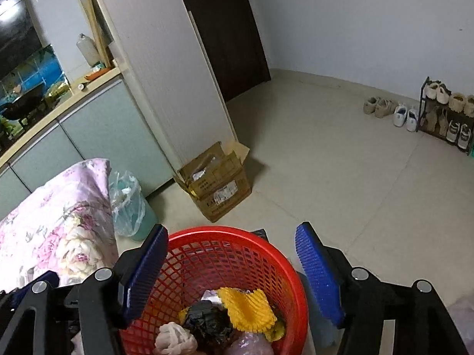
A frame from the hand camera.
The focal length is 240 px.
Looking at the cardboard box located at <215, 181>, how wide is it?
0.306 metres.

